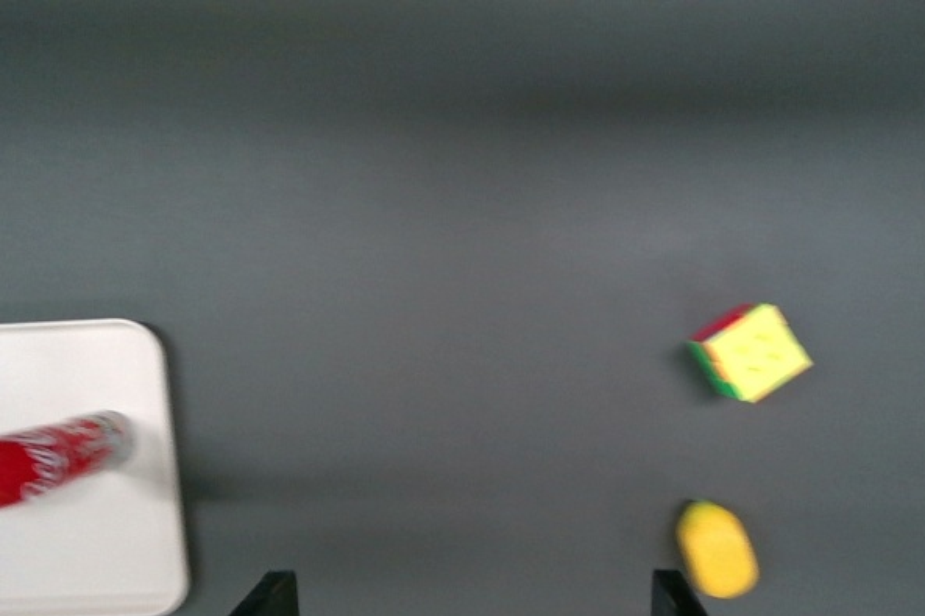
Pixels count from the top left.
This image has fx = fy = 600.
Q: How far in the gripper's pointing direction does the coke bottle at [60, 457] lie beyond the fingertips?
A: 0.276 m.
Q: Operator question: is the coke bottle at [60, 457] on the right of the gripper? (Y/N)
A: N.
